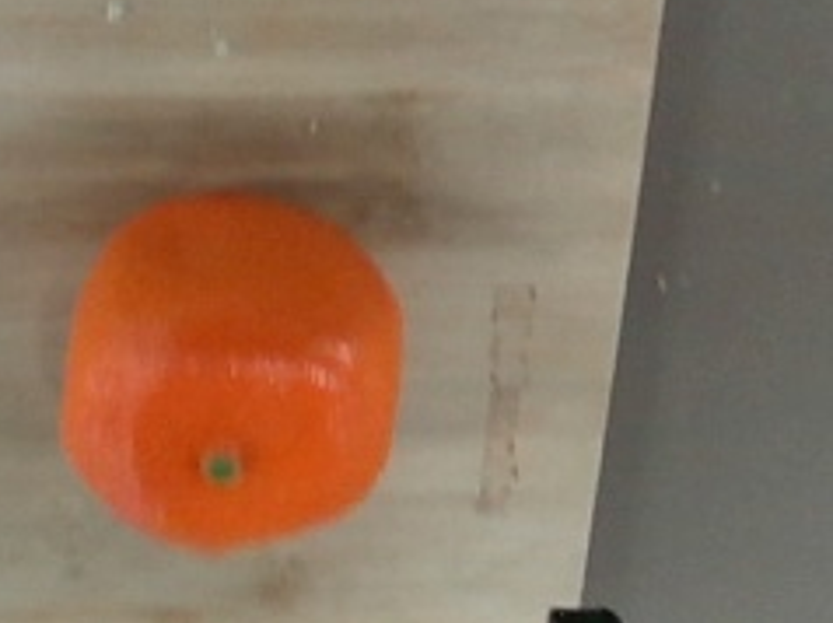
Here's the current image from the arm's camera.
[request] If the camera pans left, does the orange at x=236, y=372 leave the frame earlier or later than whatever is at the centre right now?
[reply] later
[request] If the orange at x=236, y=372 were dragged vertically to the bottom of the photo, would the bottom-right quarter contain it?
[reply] no
